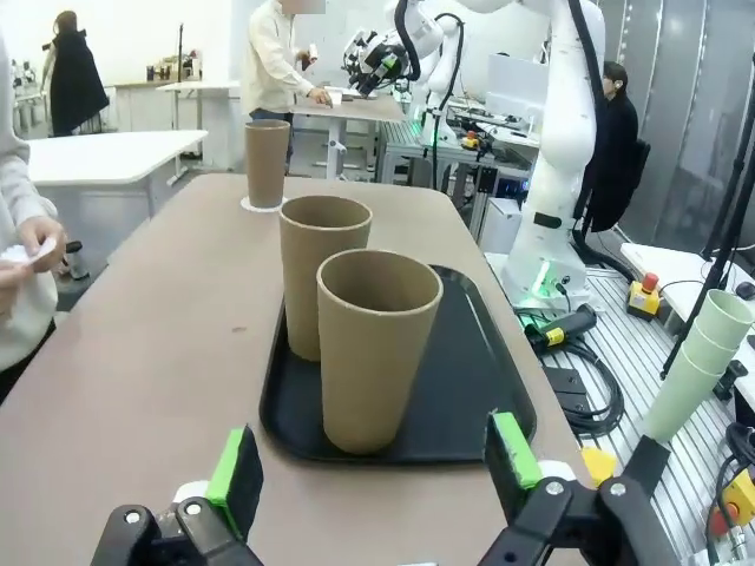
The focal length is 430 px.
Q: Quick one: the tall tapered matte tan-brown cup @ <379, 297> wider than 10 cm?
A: no
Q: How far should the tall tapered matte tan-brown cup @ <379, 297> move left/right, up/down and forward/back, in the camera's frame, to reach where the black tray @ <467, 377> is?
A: right by 9.5 cm, down by 8.9 cm and forward by 10.3 cm
